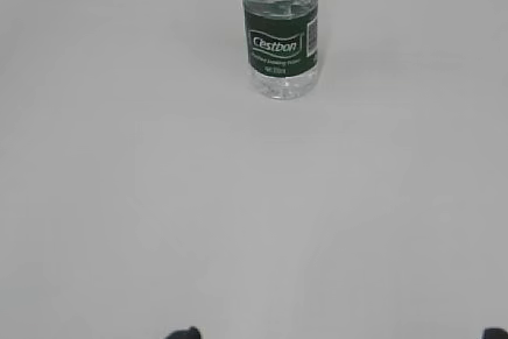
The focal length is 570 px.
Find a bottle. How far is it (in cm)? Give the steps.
Position in the image: (281, 35)
Endpoints: (246, 36), (317, 36)
Apparent size = 317 - 246 = 71 px
Physical size ≈ 5.7 cm
Distance from the camera = focal length · physical size / apparent size = 570 · 5.7 / 71 = 45.8 cm
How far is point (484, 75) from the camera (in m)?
0.529
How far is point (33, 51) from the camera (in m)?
0.520
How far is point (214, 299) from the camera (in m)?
0.376
